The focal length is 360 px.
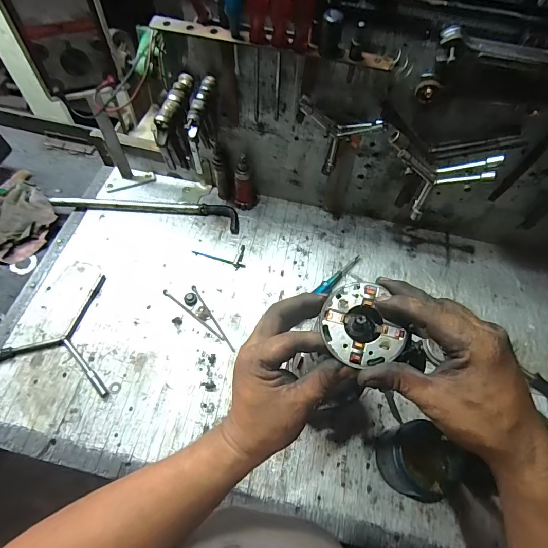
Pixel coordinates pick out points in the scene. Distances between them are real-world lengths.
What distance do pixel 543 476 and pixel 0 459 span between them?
1675 millimetres

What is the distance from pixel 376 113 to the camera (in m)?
0.55

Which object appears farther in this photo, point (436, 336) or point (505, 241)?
point (505, 241)

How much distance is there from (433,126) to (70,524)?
653 mm

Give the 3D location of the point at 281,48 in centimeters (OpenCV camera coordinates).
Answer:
(1.1, -30.2, 48.3)

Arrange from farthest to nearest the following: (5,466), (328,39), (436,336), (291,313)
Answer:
1. (5,466)
2. (328,39)
3. (291,313)
4. (436,336)

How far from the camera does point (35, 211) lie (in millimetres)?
729

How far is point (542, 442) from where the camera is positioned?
0.26 m

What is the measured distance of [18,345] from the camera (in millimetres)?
608

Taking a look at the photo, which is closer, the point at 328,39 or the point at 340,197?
the point at 328,39

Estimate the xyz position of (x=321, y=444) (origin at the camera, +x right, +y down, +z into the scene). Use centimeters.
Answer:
(7.3, 26.5, 55.9)

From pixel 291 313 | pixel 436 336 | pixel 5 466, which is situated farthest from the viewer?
pixel 5 466

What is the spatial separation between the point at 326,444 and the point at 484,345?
377mm

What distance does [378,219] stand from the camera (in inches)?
30.40

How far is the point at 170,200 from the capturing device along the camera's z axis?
0.78 metres

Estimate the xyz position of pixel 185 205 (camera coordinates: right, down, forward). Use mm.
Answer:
(-188, -145, 765)

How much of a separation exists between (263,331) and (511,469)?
216mm

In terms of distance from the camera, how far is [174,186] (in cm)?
80.6

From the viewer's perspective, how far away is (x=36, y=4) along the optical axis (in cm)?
48.1

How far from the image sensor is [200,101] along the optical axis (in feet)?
1.79

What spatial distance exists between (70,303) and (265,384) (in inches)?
19.80

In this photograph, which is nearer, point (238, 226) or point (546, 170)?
point (546, 170)

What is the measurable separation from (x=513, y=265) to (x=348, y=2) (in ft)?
1.92
